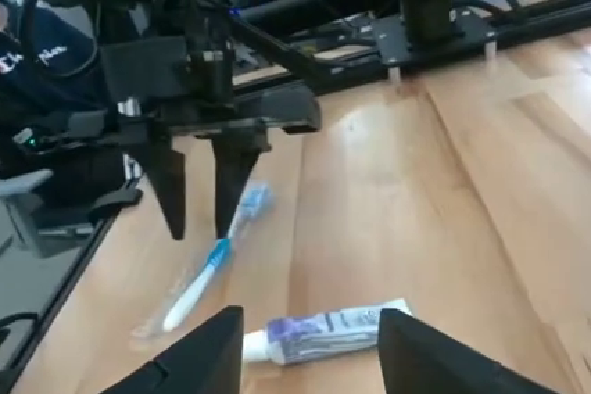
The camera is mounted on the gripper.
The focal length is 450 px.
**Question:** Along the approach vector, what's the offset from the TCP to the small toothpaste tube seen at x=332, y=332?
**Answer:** 118 millimeters

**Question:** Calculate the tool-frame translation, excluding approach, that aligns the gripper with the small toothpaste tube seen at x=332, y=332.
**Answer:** right: 19 millimeters, down: 75 millimeters

